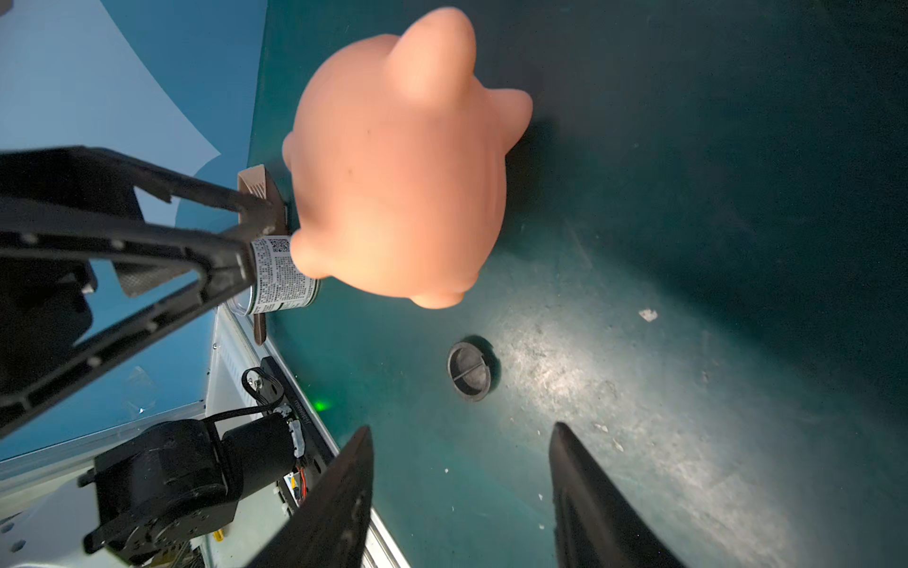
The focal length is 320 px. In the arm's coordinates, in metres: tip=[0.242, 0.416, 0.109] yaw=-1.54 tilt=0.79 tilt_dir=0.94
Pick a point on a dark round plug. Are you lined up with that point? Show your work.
Dark round plug: pixel (472, 368)
Spot straight below the gripper: (567, 371)
Offset right in the image ~ -0.059 m
Offset up in the image ~ -0.009 m
Image right, in the arm's axes = (cos(yaw), sin(yaw)) = (cos(-1.54), sin(-1.54)) = (0.031, -1.000)
Image up, in the arm's axes = (-sin(yaw), cos(yaw)) = (1.000, 0.031)
Move = offset right * image right + offset up * image up = -0.059 * (0.031, -1.000) + (-0.009) * (1.000, 0.031) = (-0.011, 0.059) m
New position = tip + move = (0.242, 0.416) + (-0.011, 0.059) = (0.231, 0.475) m
Length of the move = sqrt((-0.011)**2 + 0.059**2) = 0.060 m
Lined up (within 0.02 m)? 0.060 >= 0.02, so no
